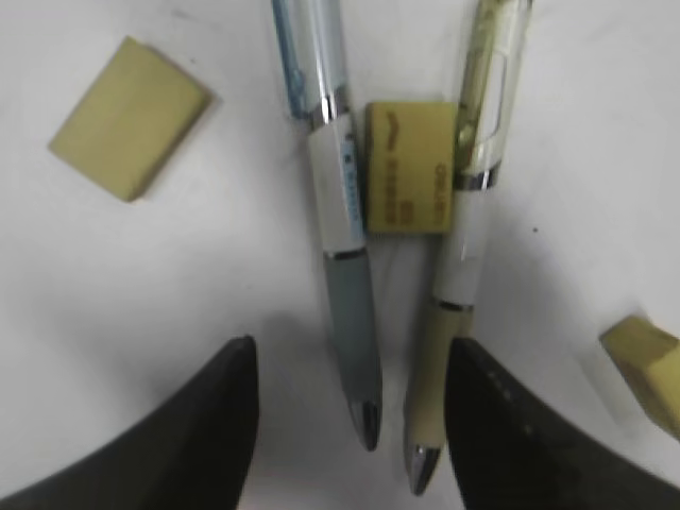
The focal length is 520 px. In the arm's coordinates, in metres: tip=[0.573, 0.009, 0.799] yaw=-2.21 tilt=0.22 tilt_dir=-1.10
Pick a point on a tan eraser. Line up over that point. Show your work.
Tan eraser: at (409, 164)
Spot straight below the gripper: (343, 351)
Gap right in the image ≈ 0.017 m
Gap up in the image ≈ 0.050 m
Image right, in the arm's axes = (cos(yaw), sin(yaw)) = (cos(-2.21), sin(-2.21)) = (-0.597, -0.803)
Image up, in the arm's axes = (-sin(yaw), cos(yaw)) = (0.803, -0.597)
Move = gap right * image right + gap up * image up = 0.017 * (-0.597, -0.803) + 0.050 * (0.803, -0.597) = (0.030, -0.044) m
New position = tip + move = (0.573, 0.009) + (0.030, -0.044) = (0.603, -0.035) m
Length of the move = sqrt(0.030^2 + (-0.044)^2) = 0.053 m
Lined up already (within 0.02 m)? 0.053 >= 0.02, so no
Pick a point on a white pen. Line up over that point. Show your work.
White pen: at (464, 256)
Spot straight below the gripper: (343, 351)
Gap right in the image ≈ 0.034 m
Gap up in the image ≈ 0.025 m
Image right, in the arm's axes = (cos(yaw), sin(yaw)) = (cos(-2.21), sin(-2.21)) = (-0.597, -0.803)
Image up, in the arm's axes = (-sin(yaw), cos(yaw)) = (0.803, -0.597)
Move = gap right * image right + gap up * image up = 0.034 * (-0.597, -0.803) + 0.025 * (0.803, -0.597) = (0.000, -0.042) m
New position = tip + move = (0.573, 0.009) + (0.000, -0.042) = (0.573, -0.033) m
Length of the move = sqrt(0.000^2 + (-0.042)^2) = 0.042 m
Lined up already (within 0.02 m)? 0.042 >= 0.02, so no
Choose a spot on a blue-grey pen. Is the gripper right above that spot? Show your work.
Blue-grey pen: at (340, 235)
Spot straight below the gripper: (343, 351)
Gap right in the image ≈ -0.001 m
Gap up in the image ≈ 0.032 m
Image right, in the arm's axes = (cos(yaw), sin(yaw)) = (cos(-2.21), sin(-2.21)) = (-0.597, -0.803)
Image up, in the arm's axes = (-sin(yaw), cos(yaw)) = (0.803, -0.597)
Move = gap right * image right + gap up * image up = -0.001 * (-0.597, -0.803) + 0.032 * (0.803, -0.597) = (0.026, -0.018) m
New position = tip + move = (0.573, 0.009) + (0.026, -0.018) = (0.599, -0.009) m
Length of the move = sqrt(0.026^2 + (-0.018)^2) = 0.032 m
Lined up (within 0.02 m)? 0.032 >= 0.02, so no
